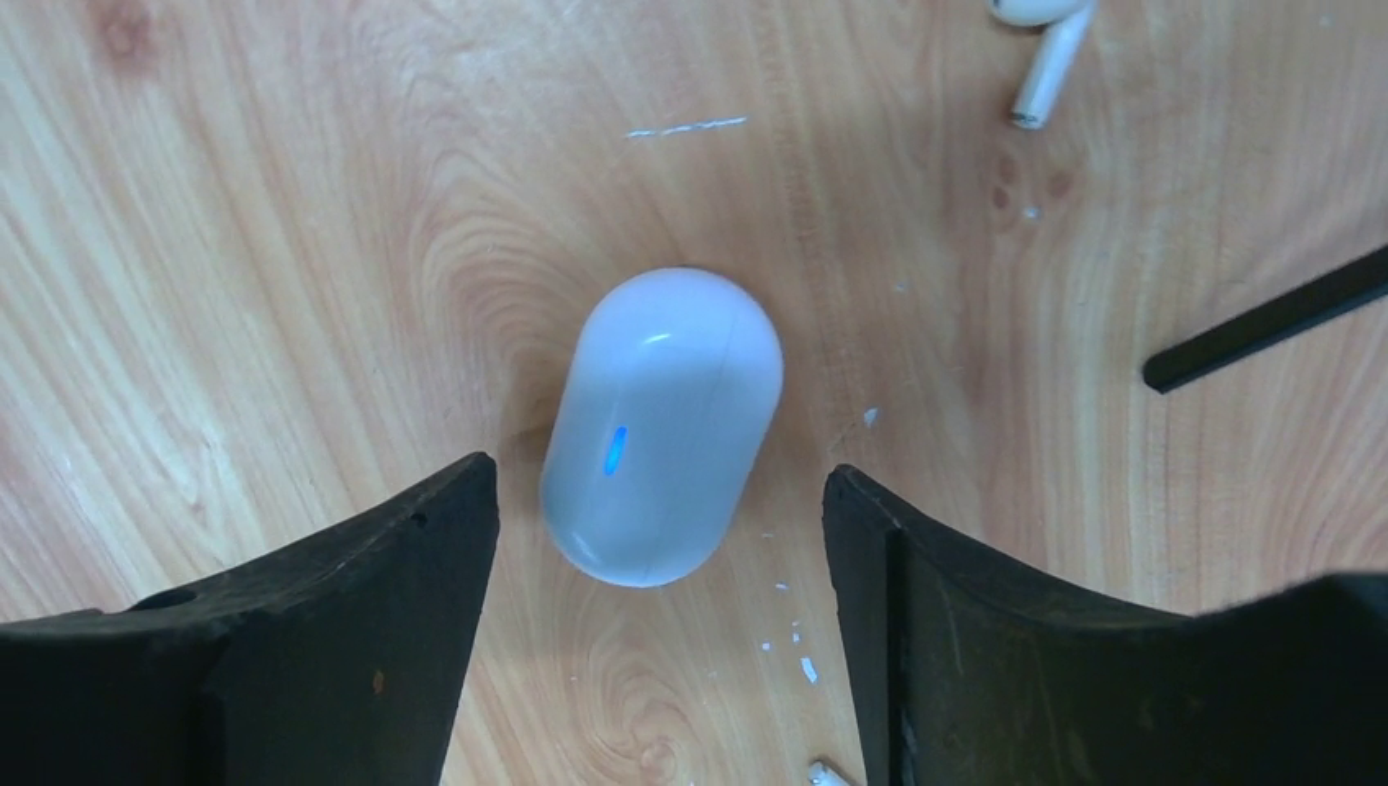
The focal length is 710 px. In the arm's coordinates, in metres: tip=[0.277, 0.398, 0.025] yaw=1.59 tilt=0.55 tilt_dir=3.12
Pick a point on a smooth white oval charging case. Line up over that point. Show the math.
Smooth white oval charging case: at (671, 388)
Where the gripper would land: (659, 473)
Offset right in the image ≈ 0.003 m
Offset up in the image ≈ 0.024 m
Image right, in the arm's axes = (cos(yaw), sin(yaw)) = (cos(1.59), sin(1.59)) = (-0.019, 1.000)
Image up, in the arm's axes = (-sin(yaw), cos(yaw)) = (-1.000, -0.019)
Move = offset right * image right + offset up * image up = 0.003 * (-0.019, 1.000) + 0.024 * (-1.000, -0.019) = (-0.024, 0.003) m
New position = tip + move = (0.277, 0.398) + (-0.024, 0.003) = (0.253, 0.401) m
Distance to move = sqrt((-0.024)^2 + 0.003^2) = 0.024 m
Already lined up (within 0.02 m)? 0.024 >= 0.02, so no
